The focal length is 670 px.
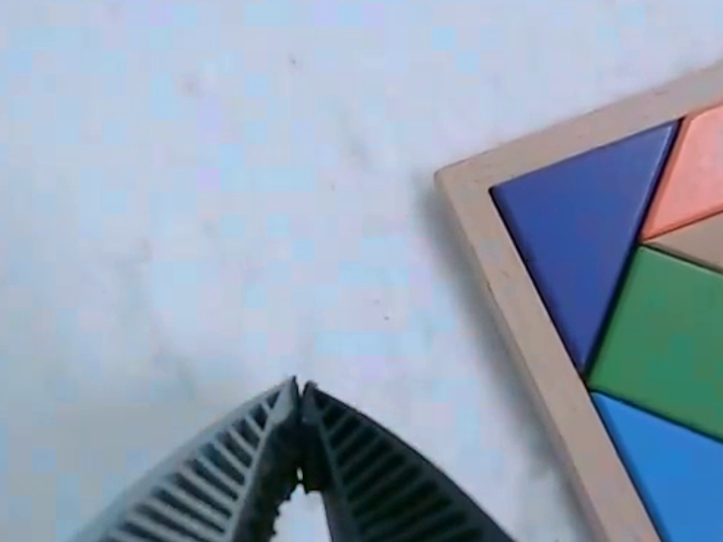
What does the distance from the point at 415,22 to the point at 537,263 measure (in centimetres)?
7.1

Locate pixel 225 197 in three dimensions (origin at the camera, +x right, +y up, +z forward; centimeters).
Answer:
(-3.4, 1.9, 16.7)

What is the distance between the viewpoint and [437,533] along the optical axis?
95 millimetres

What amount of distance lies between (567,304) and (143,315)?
0.100 m

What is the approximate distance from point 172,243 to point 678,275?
0.118 meters

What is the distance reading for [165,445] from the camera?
0.508ft

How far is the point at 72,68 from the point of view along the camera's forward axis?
175 mm

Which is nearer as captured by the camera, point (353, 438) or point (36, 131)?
point (353, 438)

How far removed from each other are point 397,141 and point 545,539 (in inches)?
3.85

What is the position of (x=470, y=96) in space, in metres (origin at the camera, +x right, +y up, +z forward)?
(0.027, 0.044, 0.169)

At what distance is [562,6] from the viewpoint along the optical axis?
173mm

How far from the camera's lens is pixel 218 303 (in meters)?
0.162

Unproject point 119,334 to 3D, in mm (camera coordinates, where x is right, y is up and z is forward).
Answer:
(-59, -16, 161)

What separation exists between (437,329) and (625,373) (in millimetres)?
41

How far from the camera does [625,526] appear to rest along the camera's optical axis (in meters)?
0.142

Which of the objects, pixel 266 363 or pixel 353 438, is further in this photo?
pixel 266 363

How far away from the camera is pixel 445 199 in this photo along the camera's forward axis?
15.8 centimetres

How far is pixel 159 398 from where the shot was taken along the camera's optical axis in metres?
0.158

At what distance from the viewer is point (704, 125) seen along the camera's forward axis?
0.159 meters
